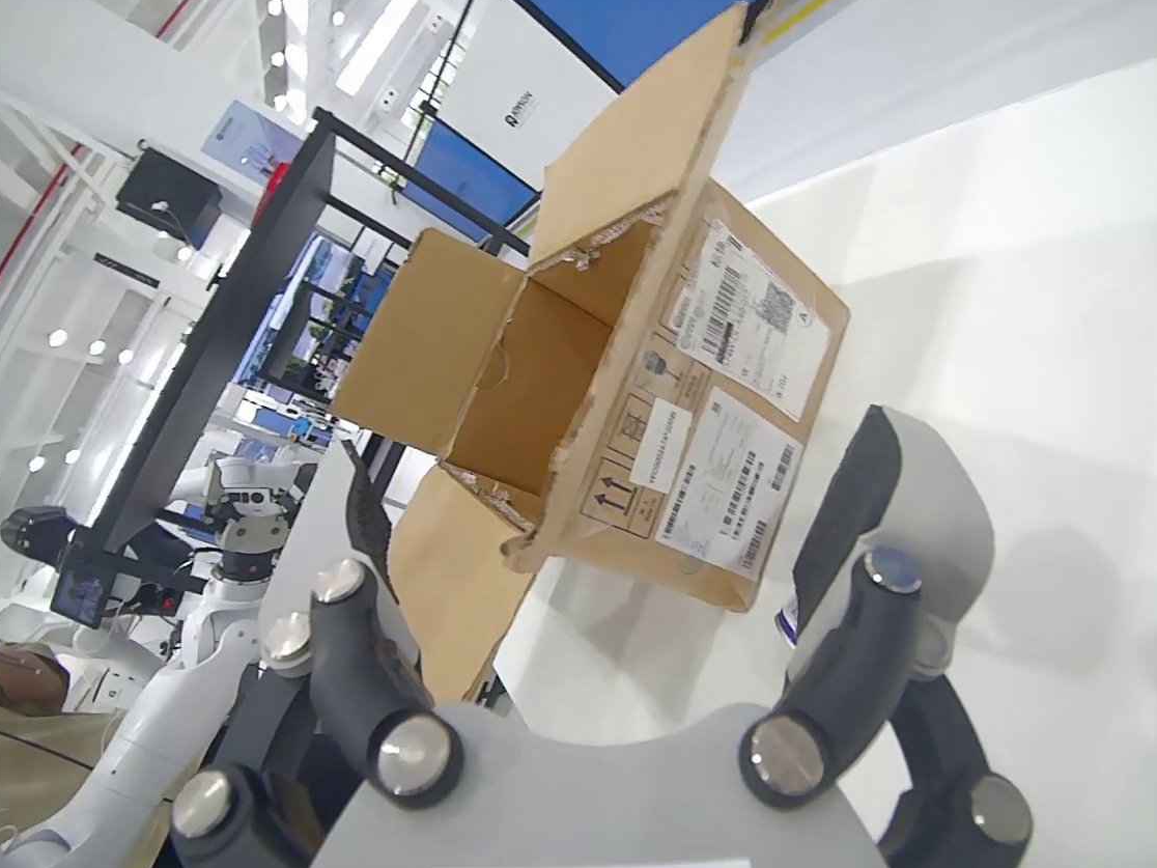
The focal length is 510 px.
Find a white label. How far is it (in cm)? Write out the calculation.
Pixel: (738, 470)
Endpoints: (704, 560), (760, 418)
Span in the image = sqrt((760 - 704)^2 + (560 - 418)^2) = 153 px
Physical span: about 9.7 cm
Distance from the camera = focal length * physical span / span in the image = 510 * 9.7 / 153 = 32.3 cm
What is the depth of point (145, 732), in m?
0.497
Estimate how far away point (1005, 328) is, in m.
0.280
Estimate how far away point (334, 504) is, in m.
0.095
